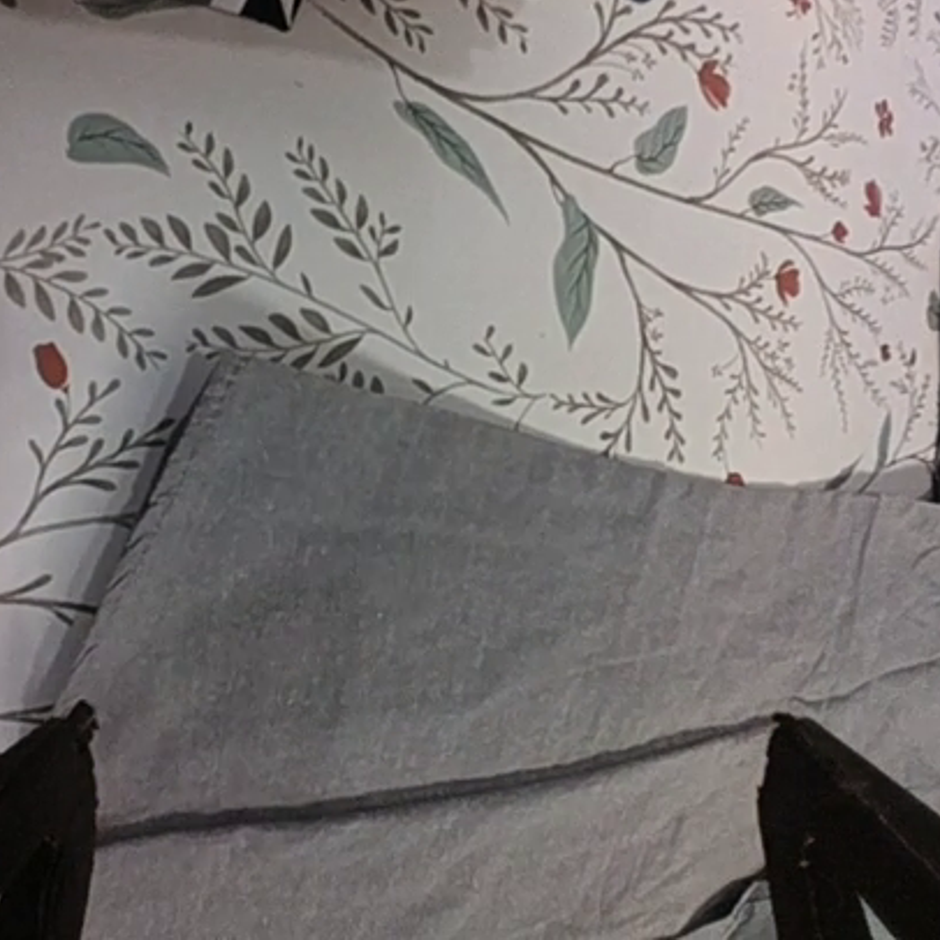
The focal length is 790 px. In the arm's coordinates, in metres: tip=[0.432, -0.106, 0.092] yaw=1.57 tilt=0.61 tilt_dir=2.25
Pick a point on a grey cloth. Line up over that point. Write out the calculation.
Grey cloth: at (436, 674)
Where the gripper would land: (239, 576)
Offset right in the picture ≈ 0.052 m
Offset up in the picture ≈ -0.036 m
Picture right, in the arm's axes = (cos(yaw), sin(yaw)) = (cos(1.57), sin(1.57)) = (0.001, 1.000)
Picture up, in the arm's axes = (-sin(yaw), cos(yaw)) = (-1.000, 0.001)
Move = offset right × picture right + offset up × picture up = 0.052 × (0.001, 1.000) + (-0.036) × (-1.000, 0.001) = (0.036, 0.052) m
New position = tip + move = (0.432, -0.106) + (0.036, 0.052) = (0.468, -0.054) m
Length of the move = √(0.036² + 0.052²) = 0.063 m
Lined up before the move (within 0.02 m)? 0.063 ≥ 0.02, so no
